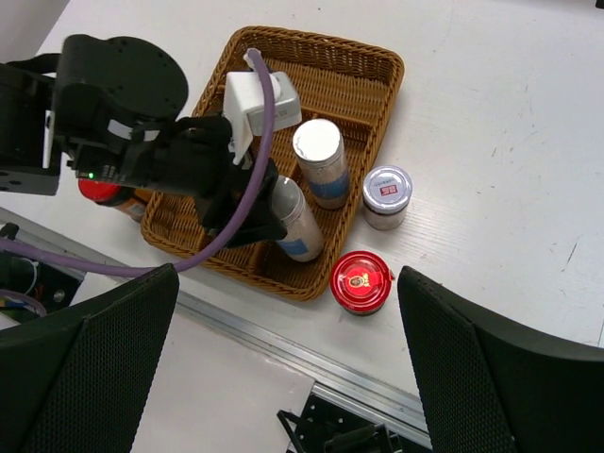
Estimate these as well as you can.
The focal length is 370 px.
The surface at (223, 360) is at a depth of 53.1 cm.
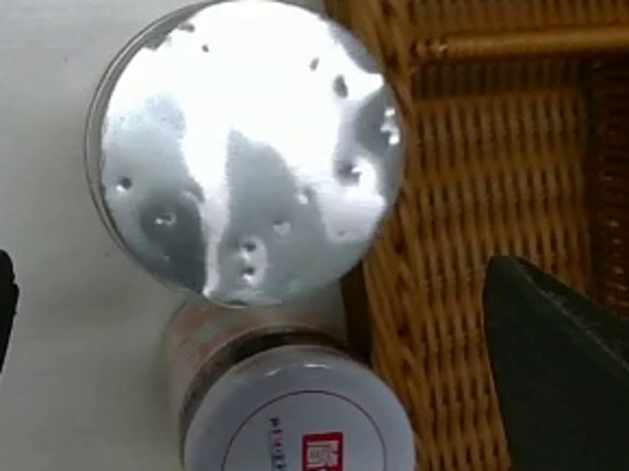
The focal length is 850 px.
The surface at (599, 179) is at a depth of 32.1 cm.
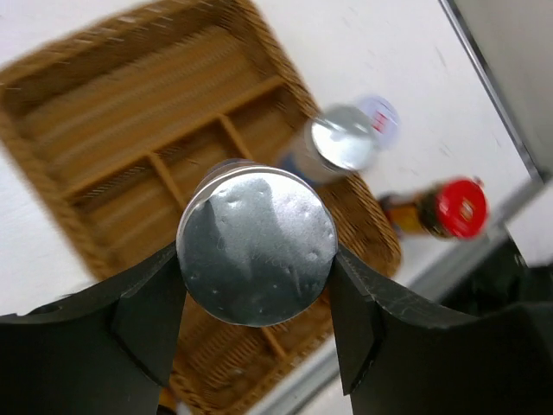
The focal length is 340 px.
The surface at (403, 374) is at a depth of 6.3 cm.
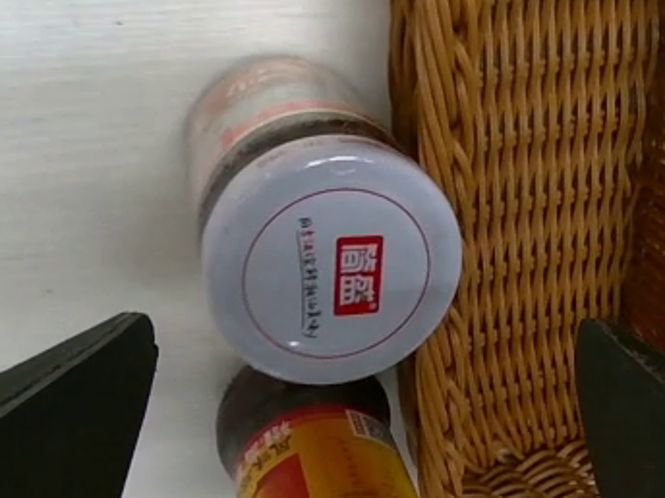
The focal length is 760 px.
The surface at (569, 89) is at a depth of 26.4 cm.
